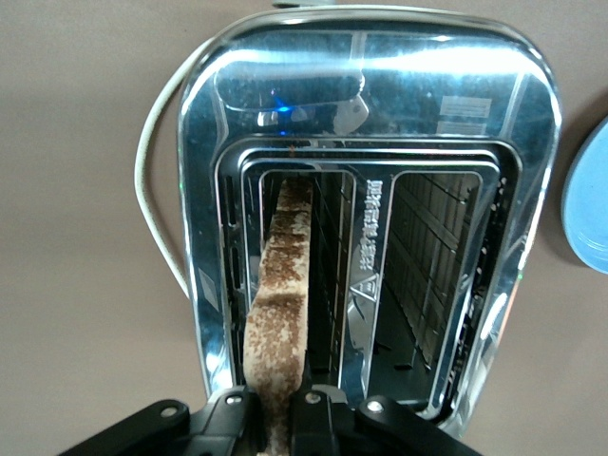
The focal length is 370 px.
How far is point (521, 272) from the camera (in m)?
0.171
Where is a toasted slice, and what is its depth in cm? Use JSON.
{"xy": [280, 313], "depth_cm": 12.7}
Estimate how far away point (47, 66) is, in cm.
27.6
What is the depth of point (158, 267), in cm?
35.3
